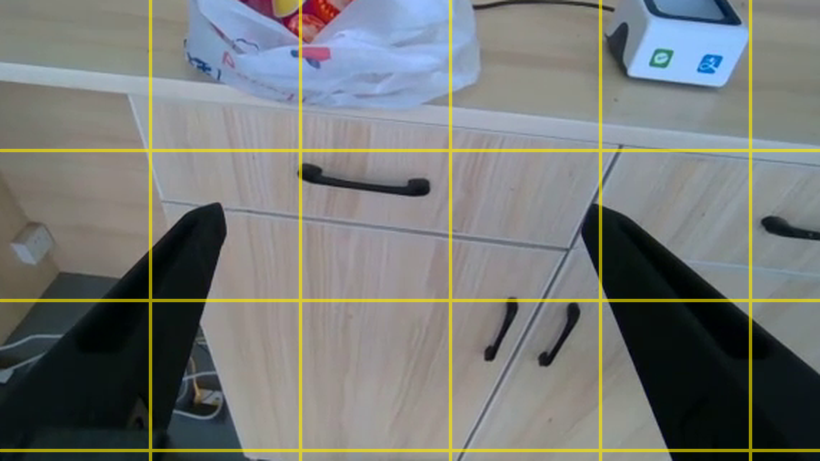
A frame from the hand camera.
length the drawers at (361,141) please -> 0.447 m
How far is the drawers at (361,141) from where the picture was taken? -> 0.447 m
